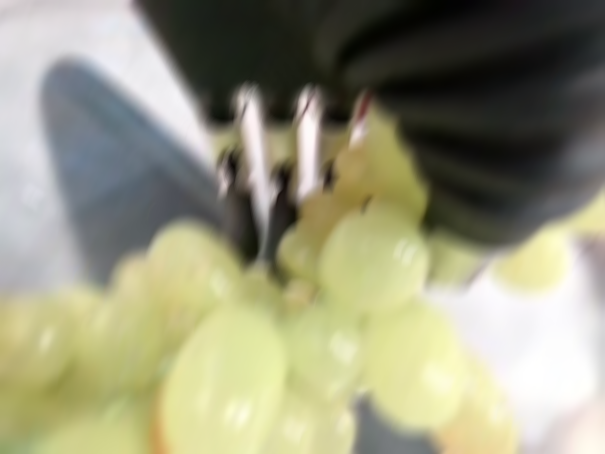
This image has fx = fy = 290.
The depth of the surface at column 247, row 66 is 2.9 in.
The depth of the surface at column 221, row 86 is 3.3 in.
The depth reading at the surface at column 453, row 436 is 3.3 in.
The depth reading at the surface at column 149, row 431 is 2.6 in.
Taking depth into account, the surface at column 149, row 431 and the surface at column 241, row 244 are 3.3 in apart.
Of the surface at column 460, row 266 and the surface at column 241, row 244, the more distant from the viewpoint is the surface at column 241, row 244.
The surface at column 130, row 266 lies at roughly 3.6 in from the camera.
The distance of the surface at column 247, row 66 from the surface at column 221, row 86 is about 0.5 in.
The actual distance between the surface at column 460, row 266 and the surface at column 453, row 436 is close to 2.0 in.
